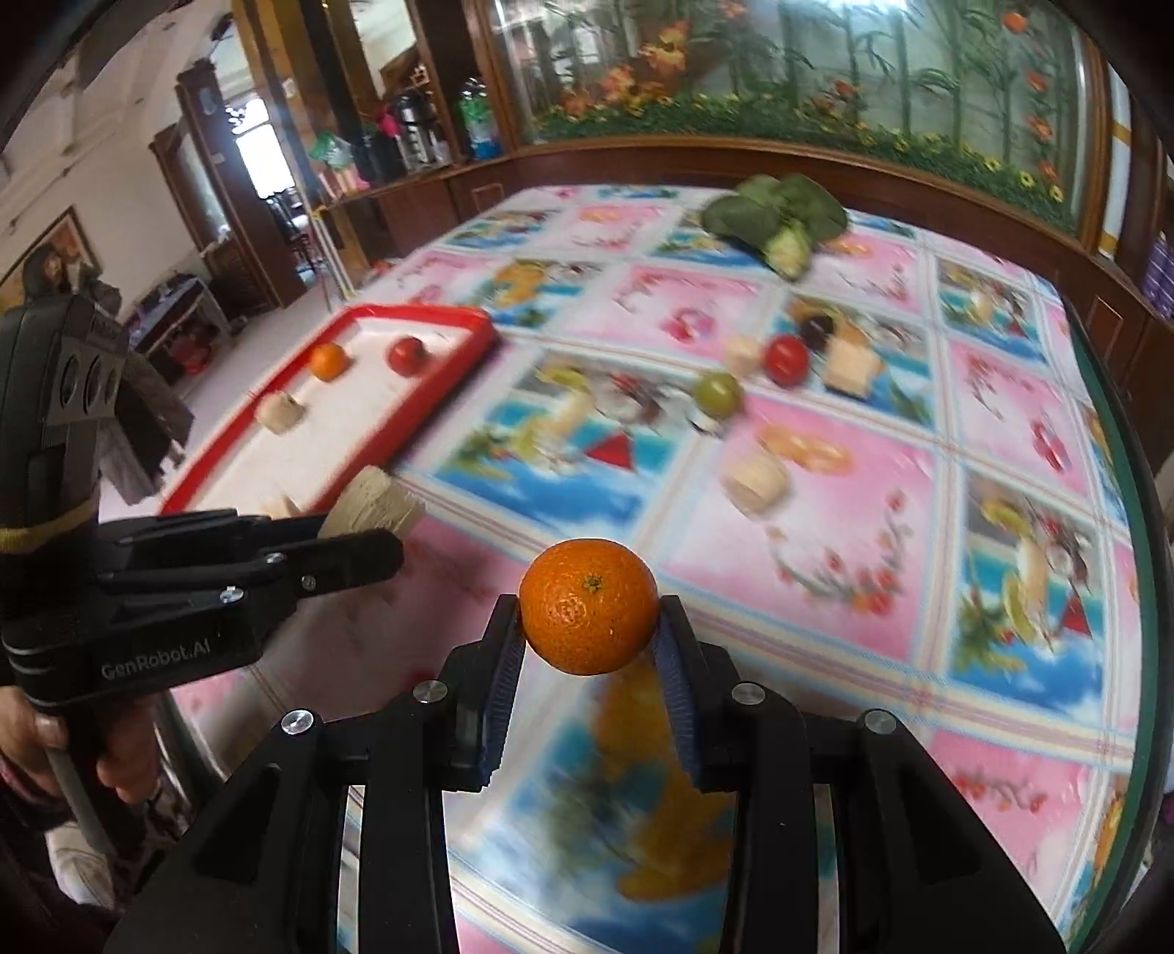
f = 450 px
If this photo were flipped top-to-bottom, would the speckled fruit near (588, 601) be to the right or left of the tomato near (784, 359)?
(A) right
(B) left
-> (B)
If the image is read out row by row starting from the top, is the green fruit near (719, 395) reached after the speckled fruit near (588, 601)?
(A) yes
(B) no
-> (B)
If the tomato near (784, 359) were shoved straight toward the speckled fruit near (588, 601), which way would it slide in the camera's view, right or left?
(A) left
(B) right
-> (A)
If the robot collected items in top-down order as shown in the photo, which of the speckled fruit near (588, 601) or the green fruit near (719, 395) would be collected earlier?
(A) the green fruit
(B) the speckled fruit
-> (A)
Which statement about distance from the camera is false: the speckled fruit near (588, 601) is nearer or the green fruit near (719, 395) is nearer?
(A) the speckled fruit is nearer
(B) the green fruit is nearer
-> (B)
